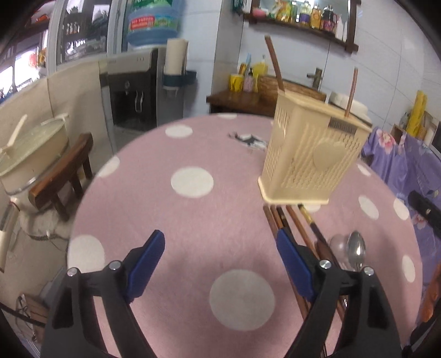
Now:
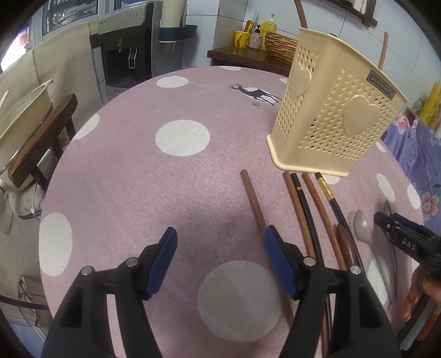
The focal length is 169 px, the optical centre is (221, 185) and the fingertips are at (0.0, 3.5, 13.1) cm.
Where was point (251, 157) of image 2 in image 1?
[245, 196]
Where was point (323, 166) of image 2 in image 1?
[304, 197]
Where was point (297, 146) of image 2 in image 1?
[280, 185]
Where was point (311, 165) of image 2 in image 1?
[294, 197]
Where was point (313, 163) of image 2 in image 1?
[296, 196]
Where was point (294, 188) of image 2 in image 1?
[279, 218]
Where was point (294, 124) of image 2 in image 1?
[276, 169]
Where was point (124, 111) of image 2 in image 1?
[141, 158]
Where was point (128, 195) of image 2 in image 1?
[153, 225]
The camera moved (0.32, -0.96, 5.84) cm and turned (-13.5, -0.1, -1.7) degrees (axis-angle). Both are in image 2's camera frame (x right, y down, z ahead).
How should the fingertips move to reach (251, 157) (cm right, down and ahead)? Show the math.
In image 1: (245, 196)
Lens distortion: small
Corrected for the turn = (245, 196) rotated by (13.5, 0.1, 1.7) degrees = (246, 157)
Shift in x = 246 − 251 = -5 px, too small to triangulate
Depth by eye ≈ 19.3 cm
Right of the camera = (x − centre x) × depth / focal length = (251 − 221) × 19.3 / 169 = 3.4 cm
Down from the camera = (y − centre y) × depth / focal length = (157 − 185) × 19.3 / 169 = -3.2 cm
Offset = (right, down, depth) − fingertips = (3.4, -3.2, 19.3) − (0.0, 3.5, 13.1) = (3.4, -6.7, 6.2) cm
Would closing now pinch that exact spot? no
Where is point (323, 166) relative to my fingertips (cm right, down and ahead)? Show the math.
In image 1: (304, 197)
Lens distortion: too large to triangulate
Depth by eye ≈ 18.7 cm
Right of the camera ≈ 13.0 cm
Down from the camera ≈ -2.4 cm
Offset = (right, down, depth) − fingertips = (13.0, -2.4, 18.7) − (0.0, 3.5, 13.1) = (13.0, -5.9, 5.6) cm
Would closing now pinch that exact spot? no
